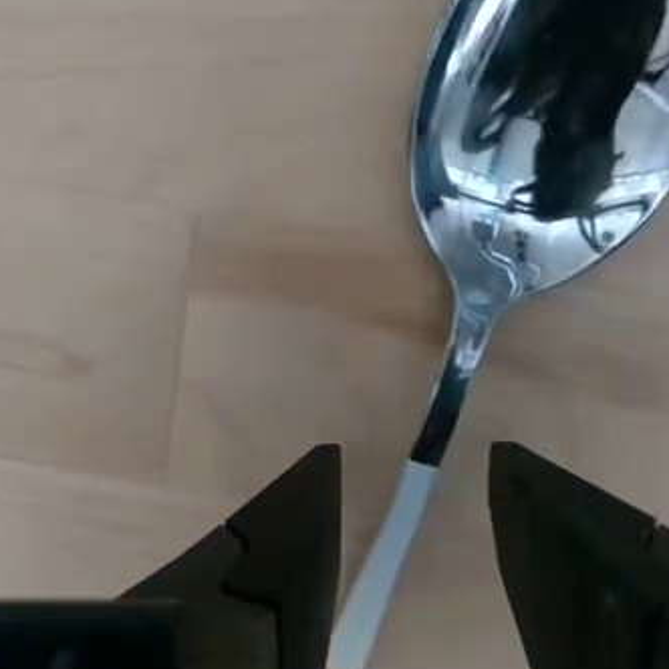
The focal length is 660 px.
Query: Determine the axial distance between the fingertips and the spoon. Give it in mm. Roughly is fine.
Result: 16 millimeters
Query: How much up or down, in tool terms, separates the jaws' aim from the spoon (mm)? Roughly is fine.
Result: up 60 millimeters
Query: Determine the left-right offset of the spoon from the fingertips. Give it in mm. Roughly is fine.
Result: right 25 millimeters
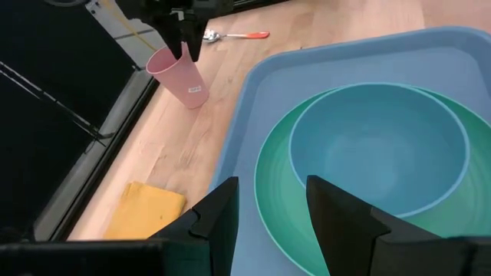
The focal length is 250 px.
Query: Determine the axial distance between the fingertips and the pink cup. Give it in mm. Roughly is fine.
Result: 338 millimeters
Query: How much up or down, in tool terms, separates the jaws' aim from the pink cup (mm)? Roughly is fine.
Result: up 20 millimeters
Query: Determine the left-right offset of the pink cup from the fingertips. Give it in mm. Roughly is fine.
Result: left 132 millimeters
